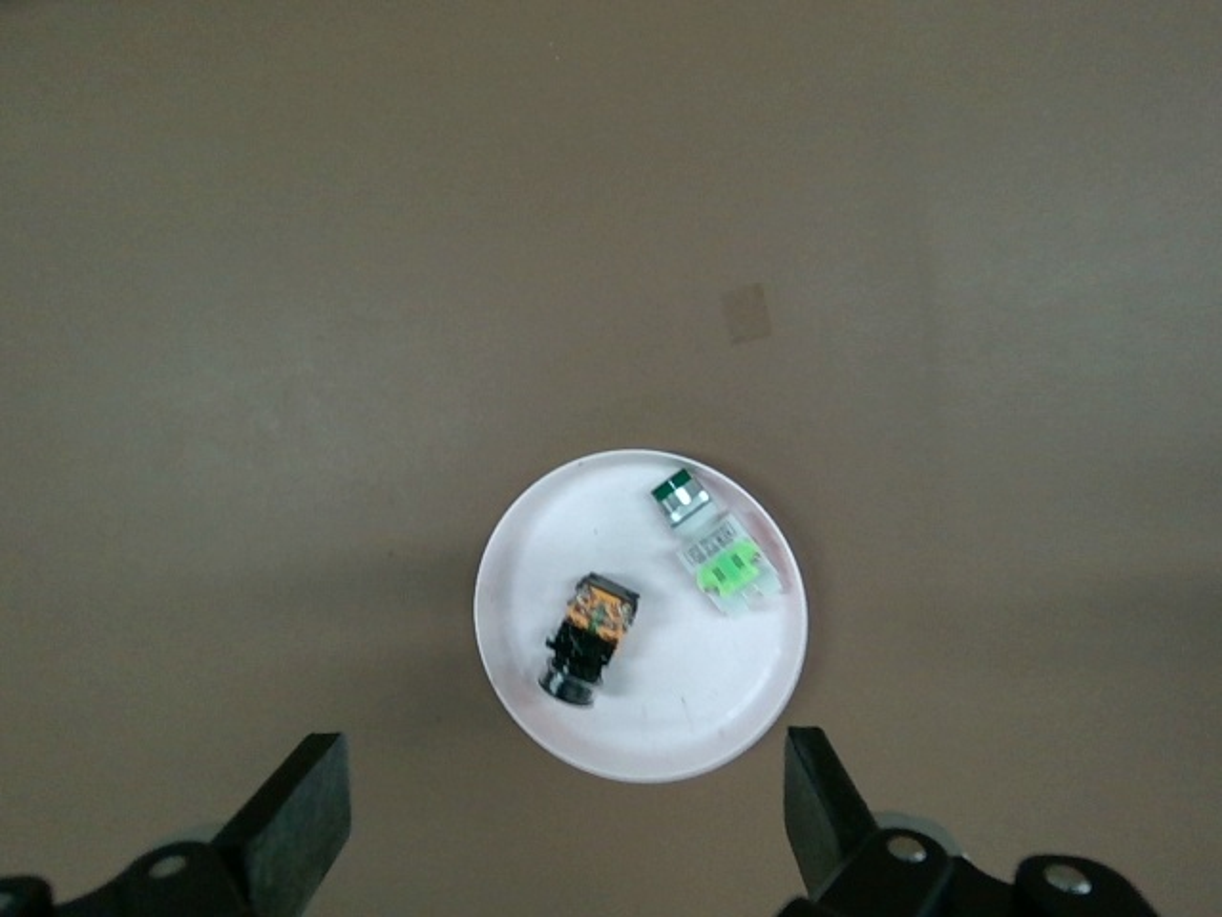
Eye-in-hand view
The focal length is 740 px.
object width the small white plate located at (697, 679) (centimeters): 18.5
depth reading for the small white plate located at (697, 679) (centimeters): 42.0
